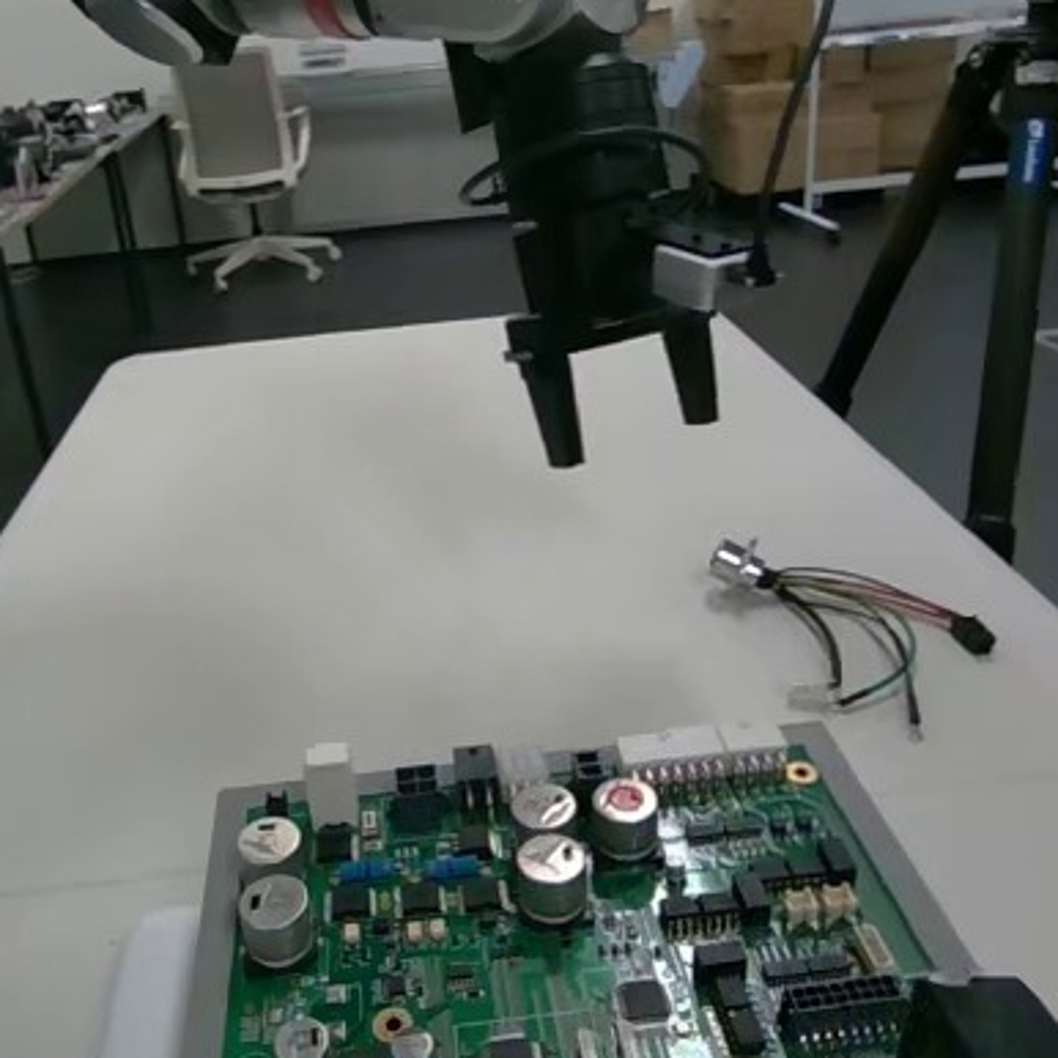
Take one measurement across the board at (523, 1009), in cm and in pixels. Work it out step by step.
Real span ≈ 16.8 cm
Edge pixels: (223, 1048), (924, 958)
Span in the image = √((924 - 223)² + (1048 - 958)²) = 707 px
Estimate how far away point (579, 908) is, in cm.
27.5
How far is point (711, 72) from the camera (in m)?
4.60
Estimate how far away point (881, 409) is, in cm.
278.0
